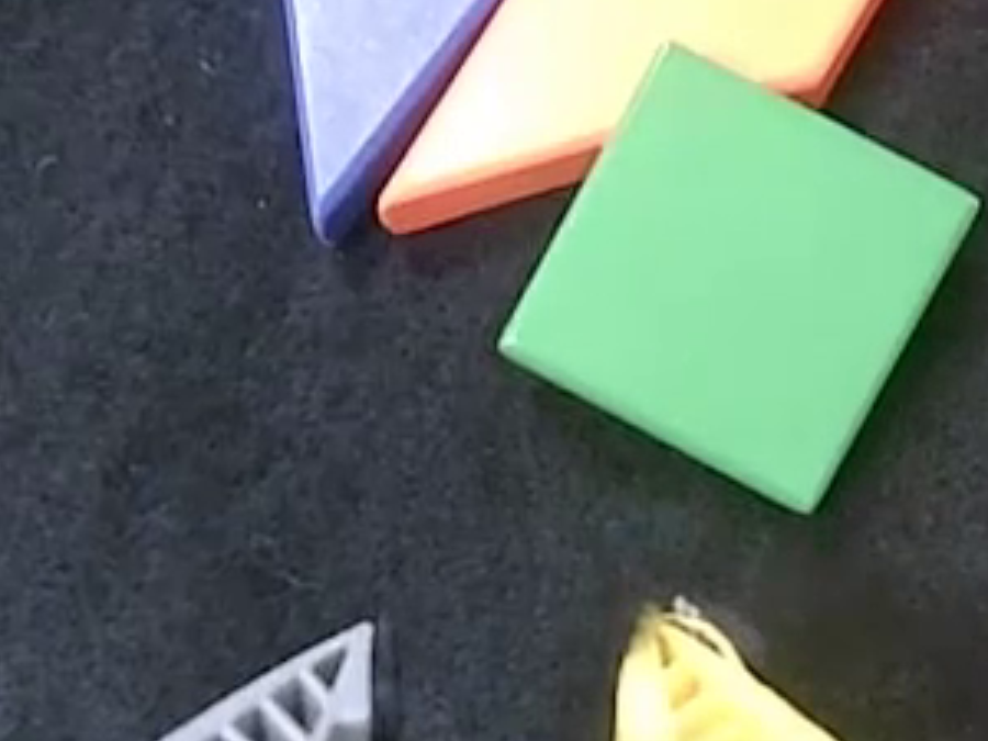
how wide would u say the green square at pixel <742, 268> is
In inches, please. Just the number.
1.4
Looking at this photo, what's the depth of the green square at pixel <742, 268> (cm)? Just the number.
14.5
